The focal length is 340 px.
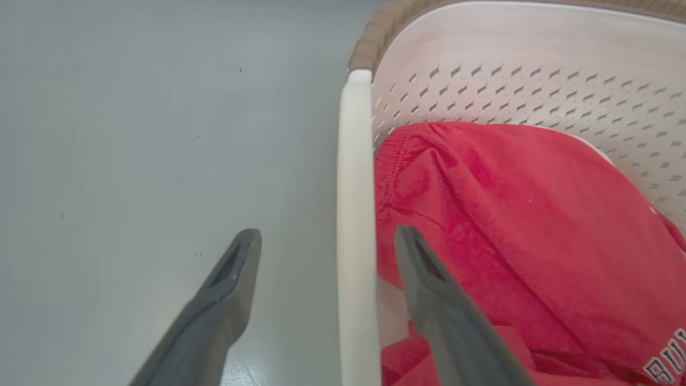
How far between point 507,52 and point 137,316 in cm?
28.0

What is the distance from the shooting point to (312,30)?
0.954 feet

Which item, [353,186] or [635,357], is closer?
[353,186]

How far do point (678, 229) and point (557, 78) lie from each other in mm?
157

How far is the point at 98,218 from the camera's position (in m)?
0.233

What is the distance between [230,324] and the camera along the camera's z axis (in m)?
0.082

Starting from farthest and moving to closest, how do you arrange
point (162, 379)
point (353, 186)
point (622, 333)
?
point (622, 333) → point (353, 186) → point (162, 379)

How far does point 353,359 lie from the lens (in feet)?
0.289

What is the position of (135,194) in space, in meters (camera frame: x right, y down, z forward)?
(-0.153, 0.001, 0.240)

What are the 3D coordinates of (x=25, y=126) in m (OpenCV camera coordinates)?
(-0.244, -0.051, 0.241)

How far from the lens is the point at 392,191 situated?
8.04 inches

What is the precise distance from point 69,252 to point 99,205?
3.8cm

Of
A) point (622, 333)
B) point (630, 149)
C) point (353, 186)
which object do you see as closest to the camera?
point (353, 186)

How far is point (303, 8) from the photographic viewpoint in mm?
294

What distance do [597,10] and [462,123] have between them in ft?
0.280

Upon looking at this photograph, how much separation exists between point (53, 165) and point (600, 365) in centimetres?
38.4

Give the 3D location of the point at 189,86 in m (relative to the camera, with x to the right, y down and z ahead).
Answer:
(-0.125, -0.086, 0.266)

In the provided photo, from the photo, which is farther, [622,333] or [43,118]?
[43,118]

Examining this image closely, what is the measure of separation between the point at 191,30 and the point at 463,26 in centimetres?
22.8

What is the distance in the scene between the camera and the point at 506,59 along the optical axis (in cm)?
18.4

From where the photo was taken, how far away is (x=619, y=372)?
194mm

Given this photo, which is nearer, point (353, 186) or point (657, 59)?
point (353, 186)

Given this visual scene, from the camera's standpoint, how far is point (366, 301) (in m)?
0.092
